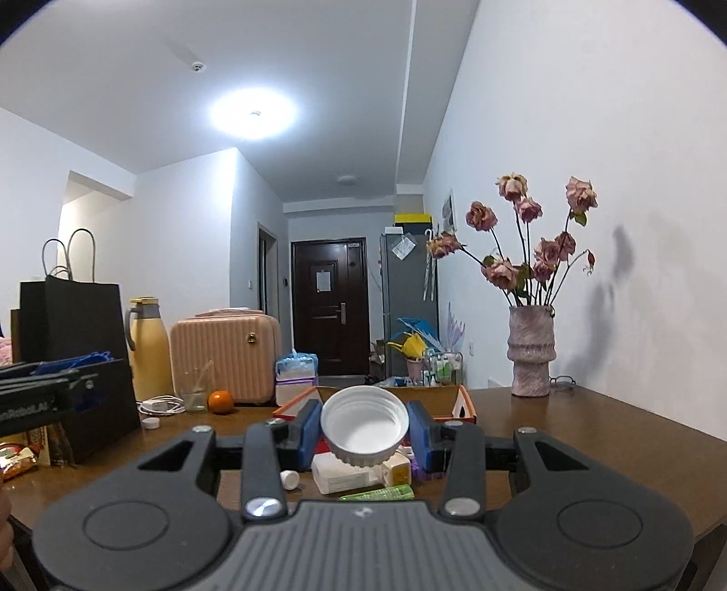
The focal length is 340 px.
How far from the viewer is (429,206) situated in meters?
3.436

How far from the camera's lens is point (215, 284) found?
2.916 m

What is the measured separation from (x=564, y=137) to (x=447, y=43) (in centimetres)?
128.0

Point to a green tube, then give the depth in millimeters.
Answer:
(381, 493), 344 millimeters

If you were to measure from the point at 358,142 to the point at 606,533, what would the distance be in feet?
11.698

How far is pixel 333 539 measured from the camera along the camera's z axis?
0.048 metres

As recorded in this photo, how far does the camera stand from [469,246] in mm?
2073

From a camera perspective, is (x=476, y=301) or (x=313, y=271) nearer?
(x=476, y=301)

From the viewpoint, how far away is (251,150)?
3.004m

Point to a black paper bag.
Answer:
[79, 318]

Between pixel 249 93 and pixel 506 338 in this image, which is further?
pixel 249 93

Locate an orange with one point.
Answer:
(220,402)

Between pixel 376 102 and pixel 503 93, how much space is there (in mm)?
1533

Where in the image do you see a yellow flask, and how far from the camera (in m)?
[148, 350], 0.821 m

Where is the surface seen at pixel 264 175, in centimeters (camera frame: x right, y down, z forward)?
(-123.8, -186.7, 368.9)

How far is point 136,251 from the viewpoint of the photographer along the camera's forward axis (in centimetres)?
291.7

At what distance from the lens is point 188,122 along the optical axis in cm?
224.6

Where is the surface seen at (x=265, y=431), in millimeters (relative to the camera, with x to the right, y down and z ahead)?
(-29, 30, 93)

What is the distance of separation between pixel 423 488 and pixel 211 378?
633mm

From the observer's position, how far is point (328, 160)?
3437mm

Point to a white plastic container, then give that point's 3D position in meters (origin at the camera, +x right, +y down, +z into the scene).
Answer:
(341, 475), at (-0.031, 0.184, 0.396)

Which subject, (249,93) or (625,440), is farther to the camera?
(249,93)

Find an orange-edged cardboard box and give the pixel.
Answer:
(465, 404)
